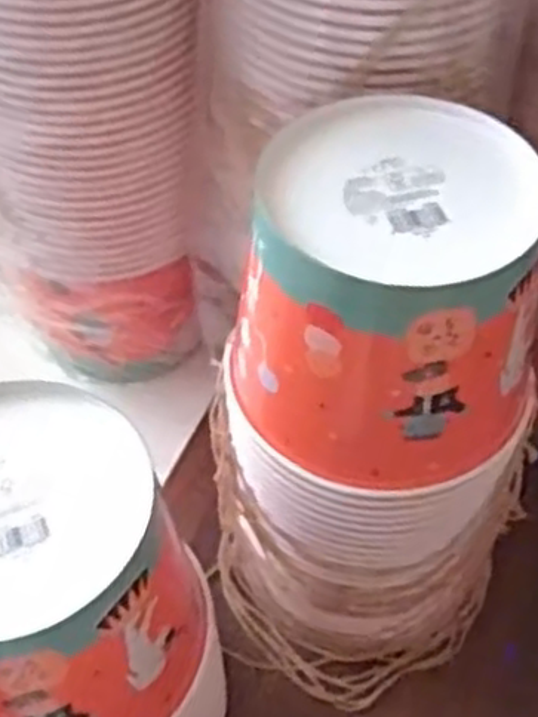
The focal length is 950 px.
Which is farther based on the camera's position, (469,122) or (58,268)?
(58,268)

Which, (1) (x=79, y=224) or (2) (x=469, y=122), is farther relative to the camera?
(1) (x=79, y=224)

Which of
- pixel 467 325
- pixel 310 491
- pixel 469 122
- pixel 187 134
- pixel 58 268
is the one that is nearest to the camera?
pixel 467 325

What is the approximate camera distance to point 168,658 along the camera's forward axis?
45.6 centimetres

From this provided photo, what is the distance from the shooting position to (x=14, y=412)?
0.455 m

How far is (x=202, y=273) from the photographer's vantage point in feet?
2.215

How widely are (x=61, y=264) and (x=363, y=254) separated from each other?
302 millimetres

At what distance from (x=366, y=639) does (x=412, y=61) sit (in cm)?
34.6

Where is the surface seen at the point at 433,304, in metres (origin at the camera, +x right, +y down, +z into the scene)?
(0.068, -0.022, 0.393)

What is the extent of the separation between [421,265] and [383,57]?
12.1 centimetres

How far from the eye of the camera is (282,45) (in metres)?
0.481

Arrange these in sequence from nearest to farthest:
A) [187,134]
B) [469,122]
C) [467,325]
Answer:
[467,325] < [469,122] < [187,134]

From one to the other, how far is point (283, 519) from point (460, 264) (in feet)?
0.654

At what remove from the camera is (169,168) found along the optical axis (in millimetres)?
602

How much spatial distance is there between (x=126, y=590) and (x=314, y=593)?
190 mm

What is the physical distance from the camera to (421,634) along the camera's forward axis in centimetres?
59.8

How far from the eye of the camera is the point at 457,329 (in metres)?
0.401

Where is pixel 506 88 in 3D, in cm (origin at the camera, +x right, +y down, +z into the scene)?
(12.4, -14.1, 49.4)

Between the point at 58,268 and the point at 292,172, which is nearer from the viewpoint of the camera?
the point at 292,172

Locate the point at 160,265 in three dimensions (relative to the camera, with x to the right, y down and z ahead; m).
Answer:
(-0.075, -0.064, 0.665)

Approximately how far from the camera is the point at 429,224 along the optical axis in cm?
42.0

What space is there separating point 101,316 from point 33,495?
27.4 cm

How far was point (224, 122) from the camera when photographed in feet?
1.794
